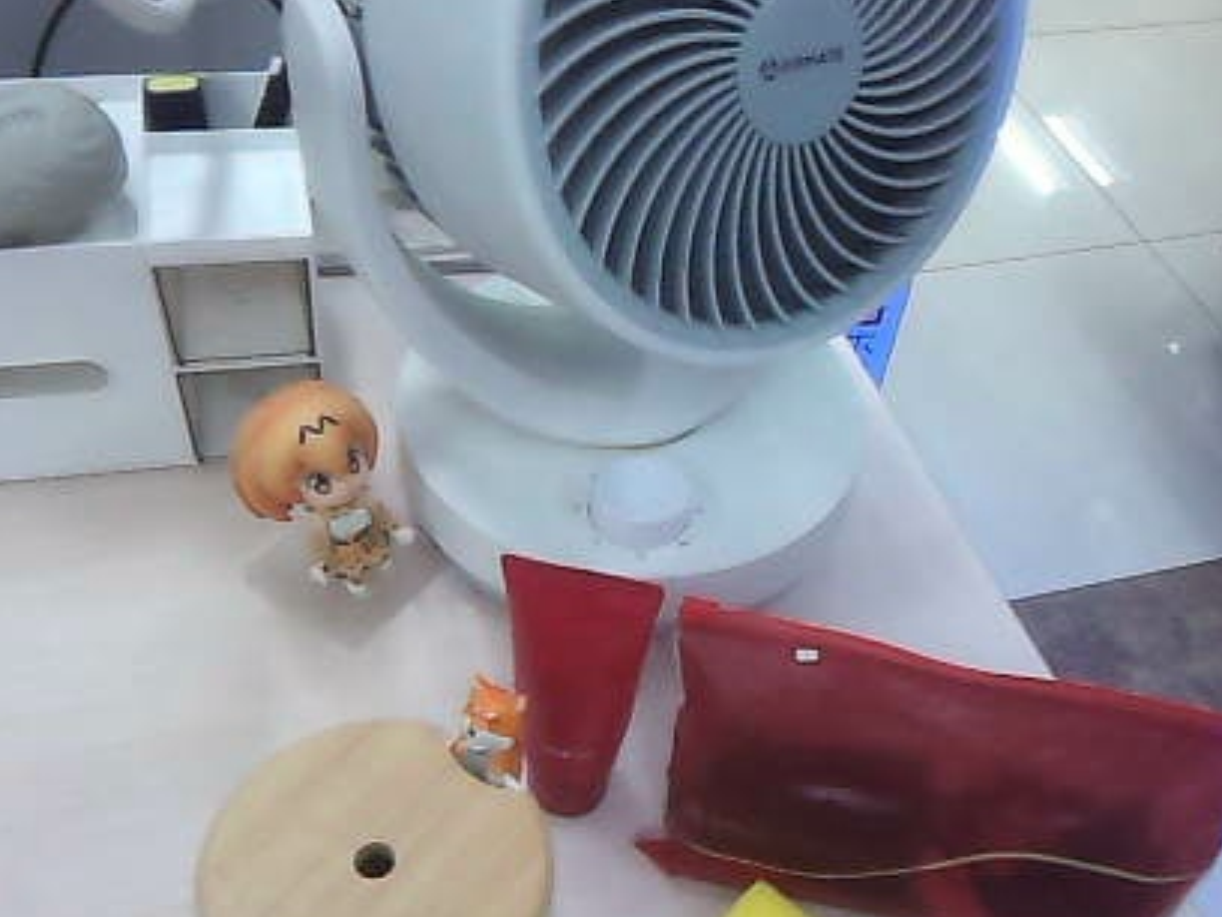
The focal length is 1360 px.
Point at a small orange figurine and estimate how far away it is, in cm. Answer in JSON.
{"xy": [306, 436], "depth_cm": 50.1}
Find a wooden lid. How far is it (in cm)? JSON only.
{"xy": [375, 885], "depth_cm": 40.0}
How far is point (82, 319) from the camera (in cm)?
54.2
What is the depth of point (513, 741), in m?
0.43
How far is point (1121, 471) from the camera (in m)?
1.79
